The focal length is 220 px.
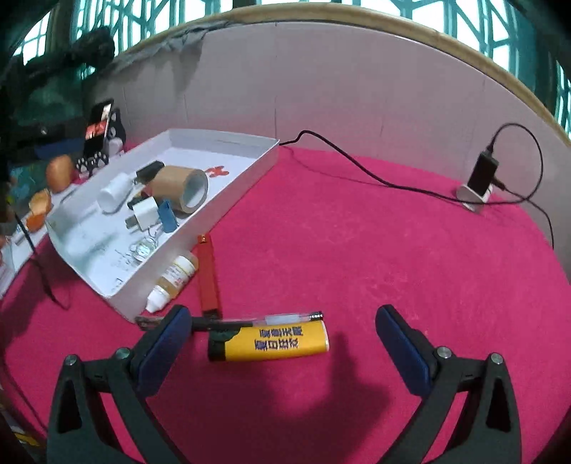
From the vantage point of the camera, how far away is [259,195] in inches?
10.54

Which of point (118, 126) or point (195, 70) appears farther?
point (118, 126)

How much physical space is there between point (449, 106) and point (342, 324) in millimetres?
407

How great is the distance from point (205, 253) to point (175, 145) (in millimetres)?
328

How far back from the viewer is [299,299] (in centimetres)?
16.6

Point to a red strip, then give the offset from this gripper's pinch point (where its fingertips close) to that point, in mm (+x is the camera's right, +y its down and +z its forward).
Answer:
[208,276], offset (-59, -8, 34)

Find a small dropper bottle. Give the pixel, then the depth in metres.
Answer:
(173, 280), 0.159 metres

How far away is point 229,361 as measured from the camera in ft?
0.42

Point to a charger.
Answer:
[480, 178]

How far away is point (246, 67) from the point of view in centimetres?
29.7

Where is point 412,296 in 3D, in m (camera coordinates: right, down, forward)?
(0.112, 0.049, 0.164)

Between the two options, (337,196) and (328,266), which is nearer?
(328,266)

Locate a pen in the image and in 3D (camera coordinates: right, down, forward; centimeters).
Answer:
(257, 319), at (-1.9, 5.6, 14.9)

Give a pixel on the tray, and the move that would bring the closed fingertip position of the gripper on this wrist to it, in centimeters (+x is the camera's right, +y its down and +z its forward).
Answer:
(249, 180), offset (-4.2, -11.1, 13.4)

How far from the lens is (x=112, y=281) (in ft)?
0.54

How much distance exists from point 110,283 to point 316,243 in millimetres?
209

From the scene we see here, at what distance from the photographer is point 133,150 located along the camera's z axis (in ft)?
1.00

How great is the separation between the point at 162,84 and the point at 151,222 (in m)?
0.35

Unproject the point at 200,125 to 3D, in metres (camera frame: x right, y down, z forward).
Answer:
(-0.175, -0.241, 0.393)

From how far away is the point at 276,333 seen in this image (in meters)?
0.13

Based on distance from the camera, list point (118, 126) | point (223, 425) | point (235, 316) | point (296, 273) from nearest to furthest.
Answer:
point (223, 425) < point (235, 316) < point (296, 273) < point (118, 126)

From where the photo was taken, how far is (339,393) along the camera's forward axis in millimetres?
113
